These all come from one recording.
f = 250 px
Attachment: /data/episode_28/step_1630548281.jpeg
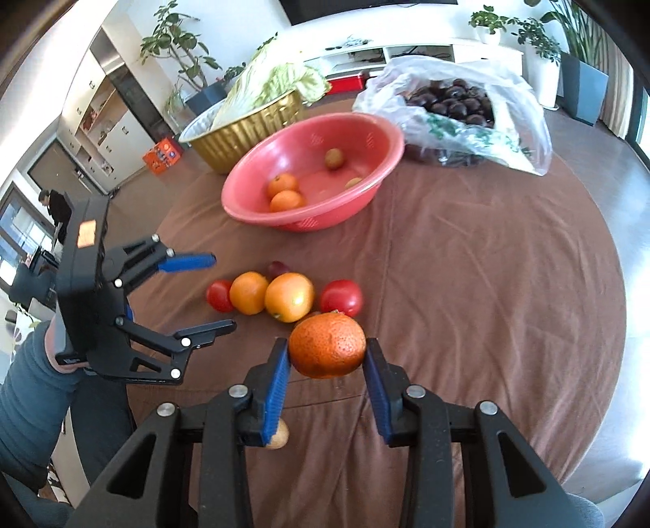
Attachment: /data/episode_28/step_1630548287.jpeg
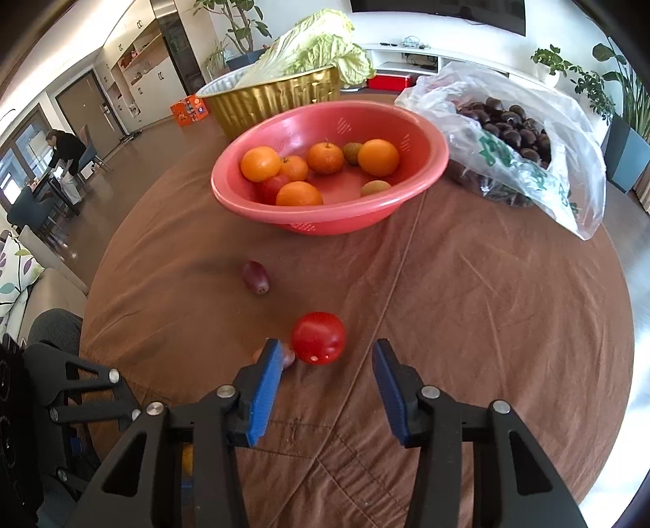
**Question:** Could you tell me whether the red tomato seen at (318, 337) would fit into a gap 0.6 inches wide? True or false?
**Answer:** false

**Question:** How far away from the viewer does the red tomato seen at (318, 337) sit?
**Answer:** 5.1 inches

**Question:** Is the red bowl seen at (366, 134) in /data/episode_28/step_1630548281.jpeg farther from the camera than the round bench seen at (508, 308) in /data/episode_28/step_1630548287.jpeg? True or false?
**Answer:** true

